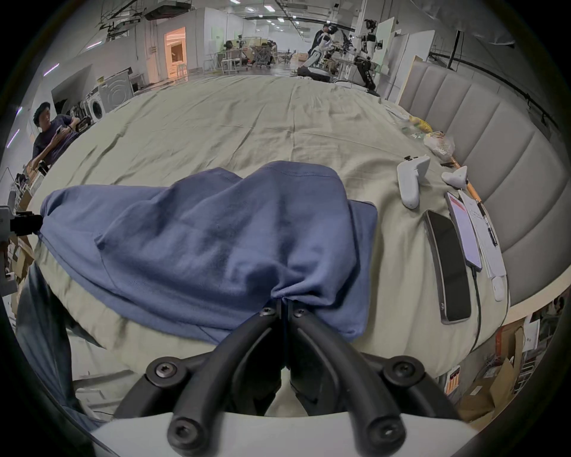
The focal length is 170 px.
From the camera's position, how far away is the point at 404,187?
214mm

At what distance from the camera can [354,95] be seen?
0.564 m

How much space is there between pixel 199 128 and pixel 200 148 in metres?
0.080

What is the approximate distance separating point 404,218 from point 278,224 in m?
0.173

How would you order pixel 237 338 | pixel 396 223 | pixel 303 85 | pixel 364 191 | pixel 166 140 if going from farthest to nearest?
pixel 303 85, pixel 166 140, pixel 364 191, pixel 396 223, pixel 237 338

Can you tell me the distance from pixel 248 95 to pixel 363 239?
0.510m

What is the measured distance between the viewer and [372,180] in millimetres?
222

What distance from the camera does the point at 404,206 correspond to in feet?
0.669

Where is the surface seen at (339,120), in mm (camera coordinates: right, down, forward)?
(126, -254, 333)

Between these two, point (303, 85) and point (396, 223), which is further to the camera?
point (303, 85)

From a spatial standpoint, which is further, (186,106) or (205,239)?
(186,106)

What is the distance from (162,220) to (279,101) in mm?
421

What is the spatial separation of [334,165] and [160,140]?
31.8 centimetres

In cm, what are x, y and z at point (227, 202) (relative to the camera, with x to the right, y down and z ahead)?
(-5.2, -2.4, 14.4)

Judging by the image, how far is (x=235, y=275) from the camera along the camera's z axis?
0.383 ft

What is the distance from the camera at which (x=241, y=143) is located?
236mm

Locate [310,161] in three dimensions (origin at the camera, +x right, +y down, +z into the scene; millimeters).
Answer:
(34, -95, 225)

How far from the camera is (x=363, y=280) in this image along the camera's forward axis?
12.0 centimetres

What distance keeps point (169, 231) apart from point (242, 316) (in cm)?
9.8

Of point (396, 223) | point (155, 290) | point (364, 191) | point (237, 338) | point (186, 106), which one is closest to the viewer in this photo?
point (237, 338)

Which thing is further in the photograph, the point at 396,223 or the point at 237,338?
the point at 396,223

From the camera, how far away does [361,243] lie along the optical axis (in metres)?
0.136

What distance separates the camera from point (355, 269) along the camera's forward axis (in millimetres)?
124
